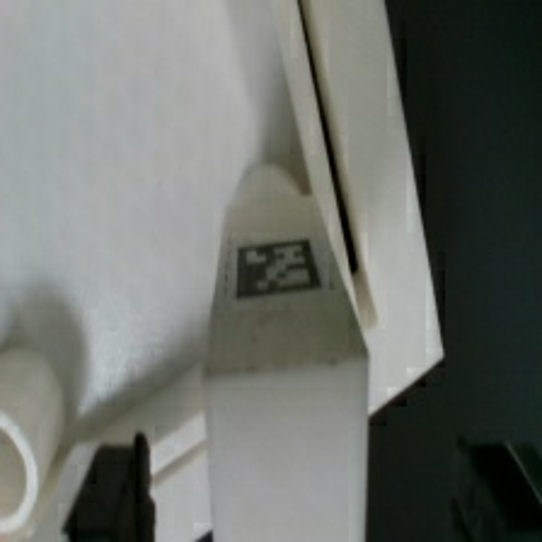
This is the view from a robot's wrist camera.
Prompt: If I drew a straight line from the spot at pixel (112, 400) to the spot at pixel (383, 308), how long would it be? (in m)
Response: Roughly 0.112 meters in a straight line.

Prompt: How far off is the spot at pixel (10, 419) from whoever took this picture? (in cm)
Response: 13.7 centimeters.

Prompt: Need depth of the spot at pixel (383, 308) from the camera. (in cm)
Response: Estimated at 13.3 centimeters.

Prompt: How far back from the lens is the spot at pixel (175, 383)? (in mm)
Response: The spot at pixel (175, 383) sits about 160 millimeters away.

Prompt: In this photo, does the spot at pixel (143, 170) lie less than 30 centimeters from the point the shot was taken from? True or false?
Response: true

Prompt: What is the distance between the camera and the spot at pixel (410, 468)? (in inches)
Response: Approximately 7.2 inches.

